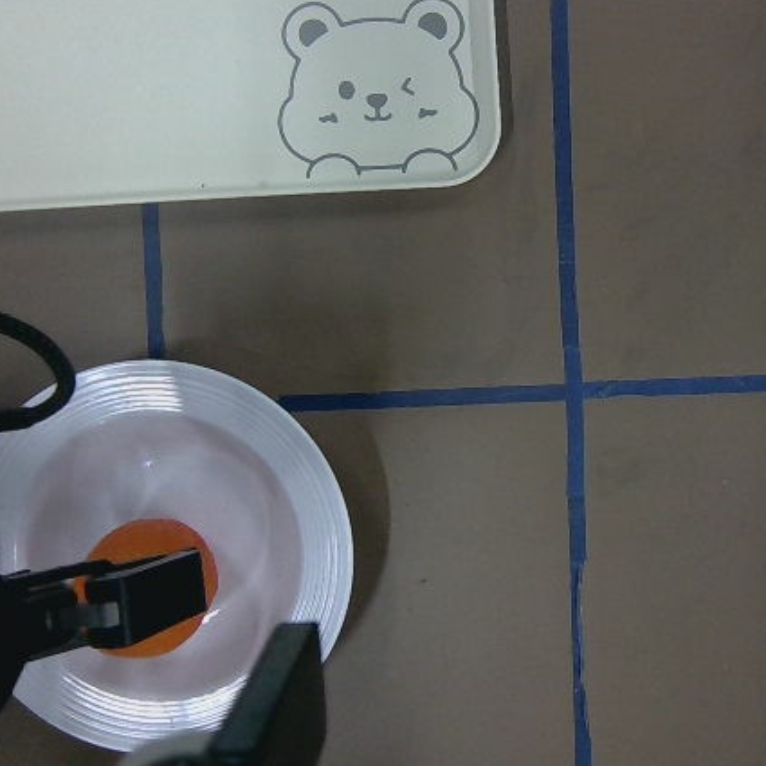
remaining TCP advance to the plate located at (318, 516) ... 30.1cm
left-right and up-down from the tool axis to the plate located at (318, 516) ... left: 12.0cm; down: 7.8cm
